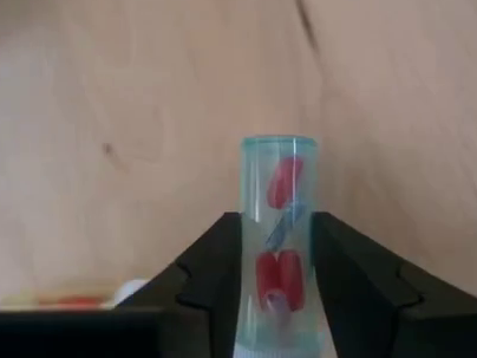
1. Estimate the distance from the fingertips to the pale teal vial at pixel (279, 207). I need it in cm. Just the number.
1.0
